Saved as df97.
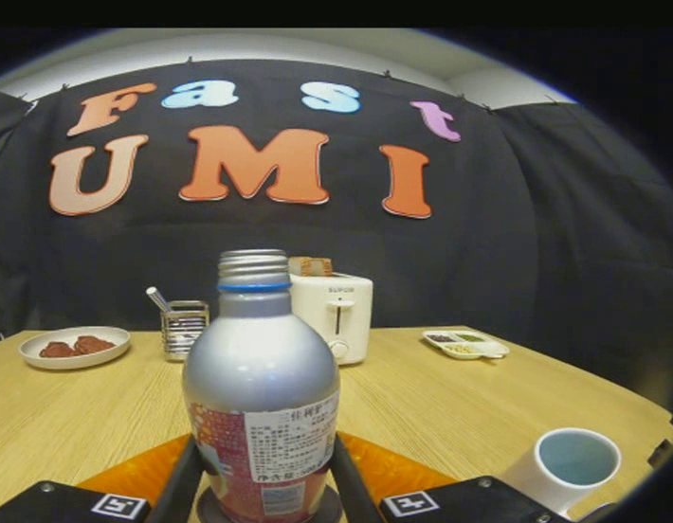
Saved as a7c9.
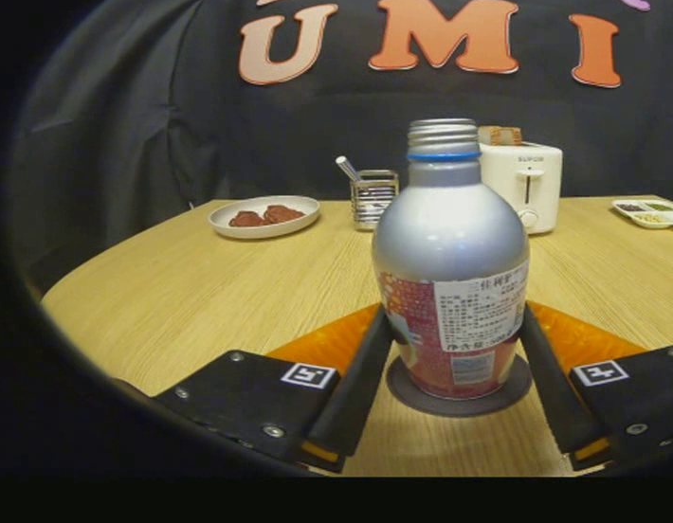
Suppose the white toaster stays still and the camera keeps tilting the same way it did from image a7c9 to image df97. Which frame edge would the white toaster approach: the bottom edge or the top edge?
the bottom edge
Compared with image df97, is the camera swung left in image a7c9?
yes
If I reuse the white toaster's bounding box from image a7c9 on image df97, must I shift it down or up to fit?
down
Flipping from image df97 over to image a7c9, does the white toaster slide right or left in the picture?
right
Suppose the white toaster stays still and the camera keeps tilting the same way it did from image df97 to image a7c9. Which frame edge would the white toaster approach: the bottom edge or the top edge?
the top edge
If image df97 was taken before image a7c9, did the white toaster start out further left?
yes
